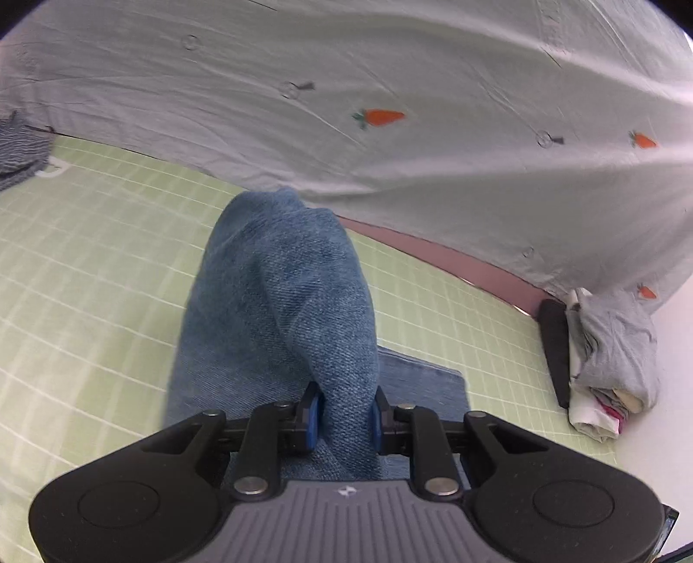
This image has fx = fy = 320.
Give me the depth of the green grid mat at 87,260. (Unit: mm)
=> 280 millimeters
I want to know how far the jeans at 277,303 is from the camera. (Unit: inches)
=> 5.4 inches
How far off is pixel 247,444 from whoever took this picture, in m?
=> 0.077 meters
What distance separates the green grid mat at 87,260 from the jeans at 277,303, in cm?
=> 30.8 centimeters
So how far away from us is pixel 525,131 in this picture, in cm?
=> 39.5 centimeters
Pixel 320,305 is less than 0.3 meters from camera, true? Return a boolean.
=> True
